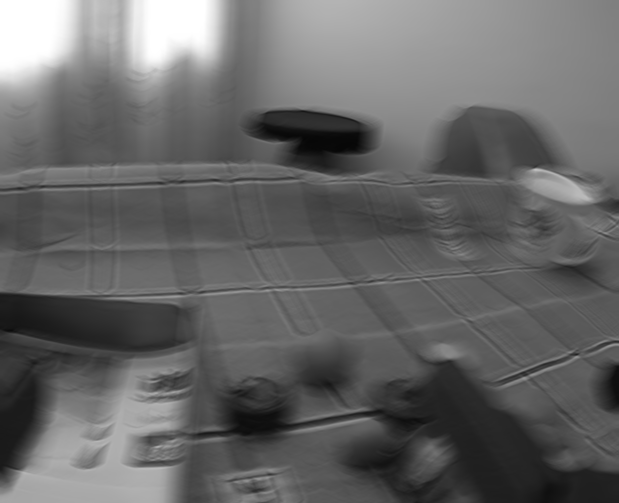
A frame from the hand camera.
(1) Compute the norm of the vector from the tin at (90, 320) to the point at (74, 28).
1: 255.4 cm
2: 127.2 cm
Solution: 2
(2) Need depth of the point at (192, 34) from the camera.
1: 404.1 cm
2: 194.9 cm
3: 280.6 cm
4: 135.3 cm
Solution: 2
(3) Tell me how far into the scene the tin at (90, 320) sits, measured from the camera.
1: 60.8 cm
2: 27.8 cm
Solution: 2
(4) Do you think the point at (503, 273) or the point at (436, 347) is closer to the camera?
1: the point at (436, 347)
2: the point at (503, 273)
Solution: 1
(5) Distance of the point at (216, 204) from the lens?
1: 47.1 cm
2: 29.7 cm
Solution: 1
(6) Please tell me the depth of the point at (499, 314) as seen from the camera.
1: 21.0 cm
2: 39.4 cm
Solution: 2
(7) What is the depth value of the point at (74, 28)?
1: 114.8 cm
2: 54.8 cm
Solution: 1
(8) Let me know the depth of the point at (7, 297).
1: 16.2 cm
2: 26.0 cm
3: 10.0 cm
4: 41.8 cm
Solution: 2
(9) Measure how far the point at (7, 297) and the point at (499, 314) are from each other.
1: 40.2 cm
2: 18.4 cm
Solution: 1
